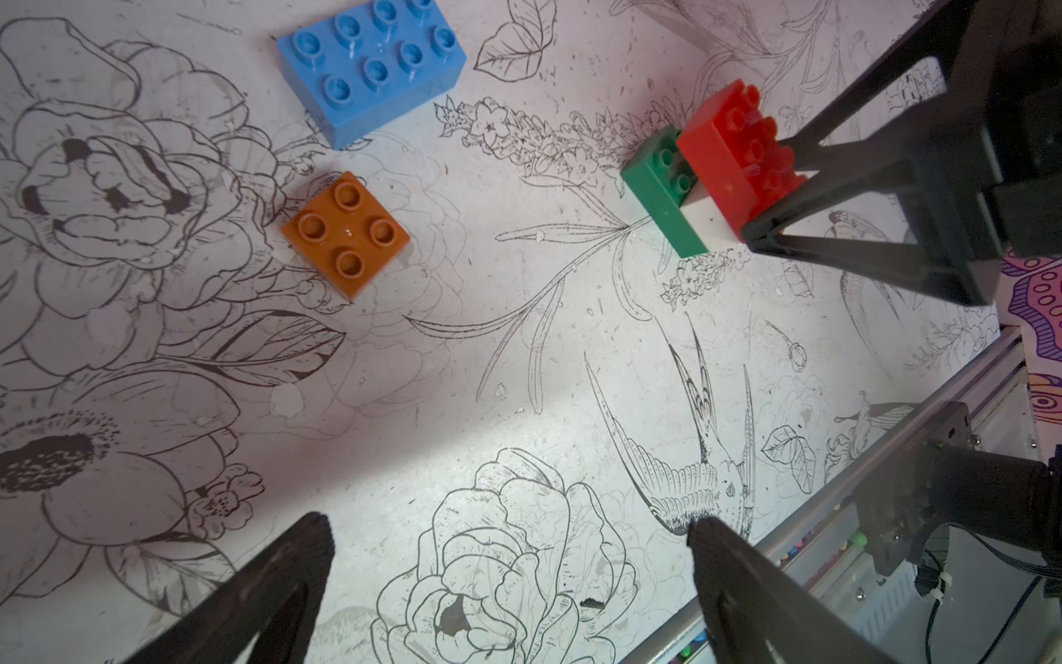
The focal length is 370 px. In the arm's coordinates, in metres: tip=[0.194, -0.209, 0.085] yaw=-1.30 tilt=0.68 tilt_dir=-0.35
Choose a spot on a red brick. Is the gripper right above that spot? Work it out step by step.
Red brick: pixel (729, 150)
Spot straight below the gripper: (439, 459)
Gap right in the picture ≈ 0.115 m
Gap up in the picture ≈ 0.129 m
Picture right, in the arm's axes = (cos(yaw), sin(yaw)) = (cos(-1.30), sin(-1.30)) = (0.267, -0.964)
Picture up, in the arm's axes = (-sin(yaw), cos(yaw)) = (0.964, 0.267)
Move = gap right × picture right + gap up × picture up = 0.115 × (0.267, -0.964) + 0.129 × (0.964, 0.267) = (0.155, -0.076) m
Goal = tip + move = (0.194, -0.209) + (0.155, -0.076) = (0.349, -0.285) m
Length of the move = √(0.155² + (-0.076)²) = 0.173 m
Lined up (within 0.02 m)? 0.173 ≥ 0.02, so no
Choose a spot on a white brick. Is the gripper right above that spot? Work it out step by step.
White brick: pixel (709, 215)
Spot straight below the gripper: (439, 459)
Gap right in the picture ≈ 0.131 m
Gap up in the picture ≈ 0.111 m
Picture right, in the arm's axes = (cos(yaw), sin(yaw)) = (cos(-1.30), sin(-1.30)) = (0.267, -0.964)
Picture up, in the arm's axes = (-sin(yaw), cos(yaw)) = (0.964, 0.267)
Move = gap right × picture right + gap up × picture up = 0.131 × (0.267, -0.964) + 0.111 × (0.964, 0.267) = (0.142, -0.097) m
Goal = tip + move = (0.194, -0.209) + (0.142, -0.097) = (0.336, -0.306) m
Length of the move = √(0.142² + (-0.097)²) = 0.172 m
Lined up (within 0.02 m)? 0.172 ≥ 0.02, so no
